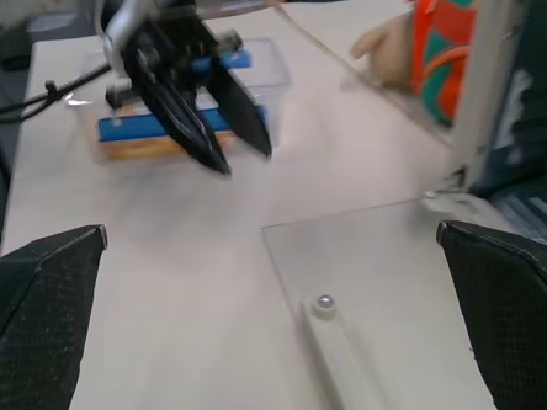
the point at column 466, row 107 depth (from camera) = 319mm.
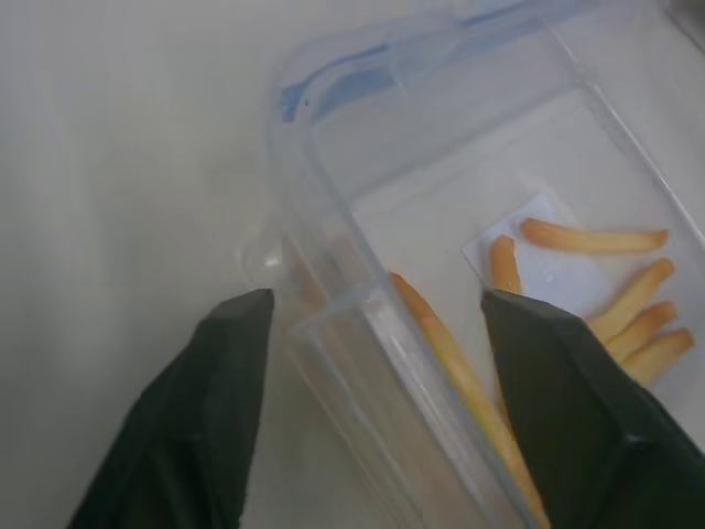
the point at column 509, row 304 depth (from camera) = 88mm.
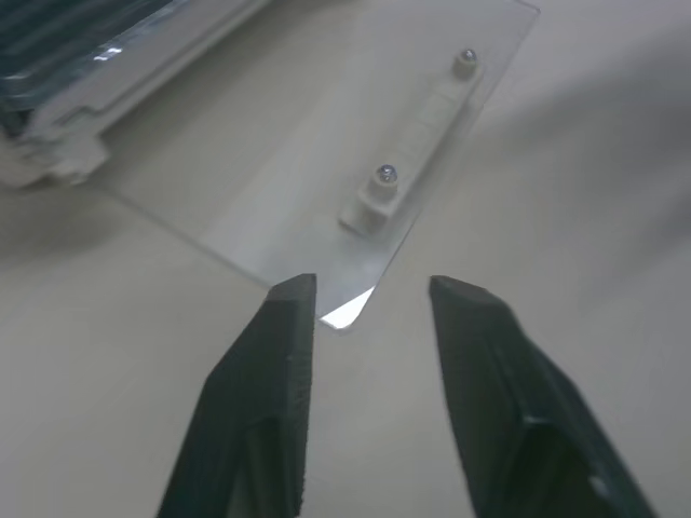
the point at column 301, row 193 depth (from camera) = 206mm.
